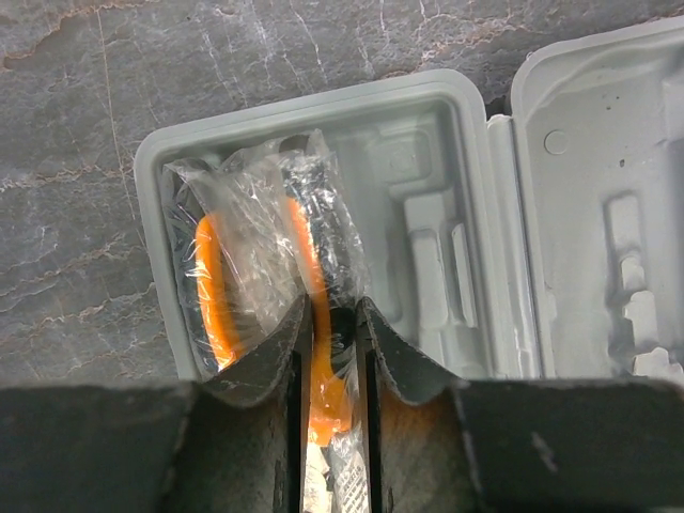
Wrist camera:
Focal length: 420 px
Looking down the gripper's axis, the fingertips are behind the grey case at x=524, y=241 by 0.013 metres.
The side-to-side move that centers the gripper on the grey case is 0.065 metres right.
